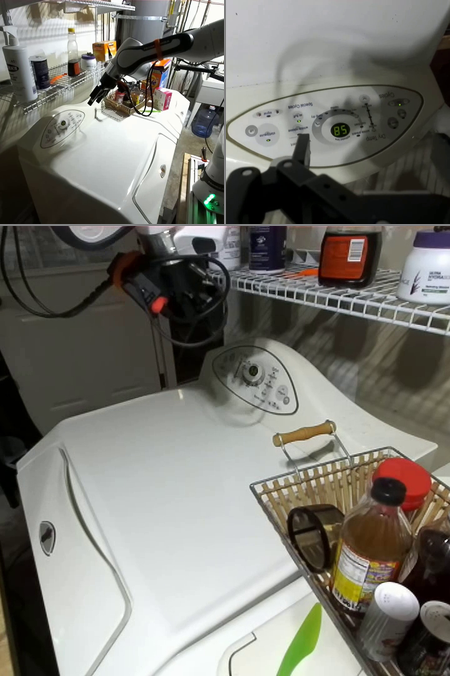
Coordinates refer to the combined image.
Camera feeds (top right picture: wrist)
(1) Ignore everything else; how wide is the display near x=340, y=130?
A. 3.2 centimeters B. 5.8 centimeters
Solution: A
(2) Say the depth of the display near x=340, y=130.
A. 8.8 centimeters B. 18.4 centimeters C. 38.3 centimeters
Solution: C
